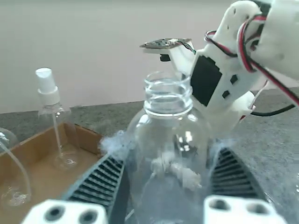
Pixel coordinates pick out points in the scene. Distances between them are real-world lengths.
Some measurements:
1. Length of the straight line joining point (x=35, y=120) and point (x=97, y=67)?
15.8 cm
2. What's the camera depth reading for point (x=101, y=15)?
37.1 cm
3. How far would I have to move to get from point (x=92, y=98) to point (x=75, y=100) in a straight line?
3.5 cm
